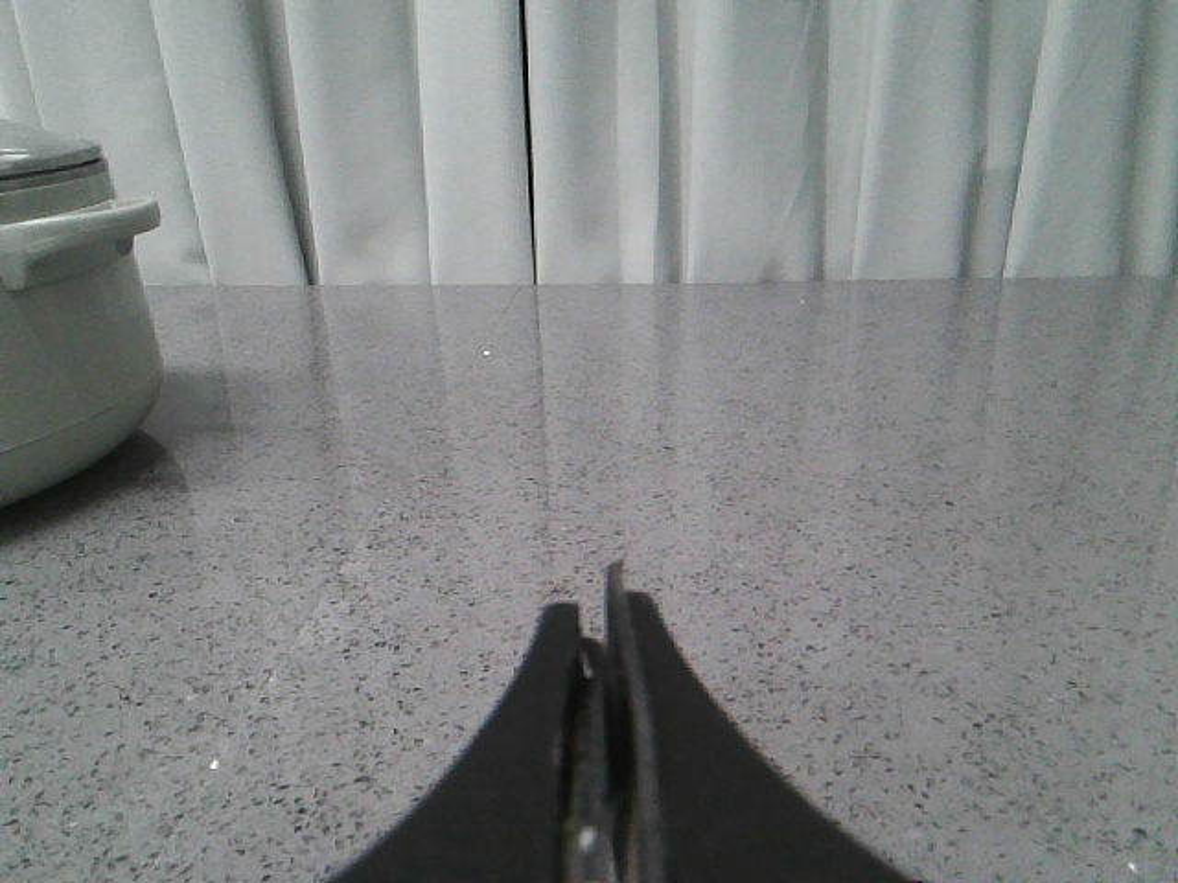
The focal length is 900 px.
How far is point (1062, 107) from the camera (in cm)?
69.4
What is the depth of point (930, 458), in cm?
41.8
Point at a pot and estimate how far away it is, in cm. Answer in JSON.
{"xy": [65, 330], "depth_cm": 37.1}
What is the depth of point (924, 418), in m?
0.465
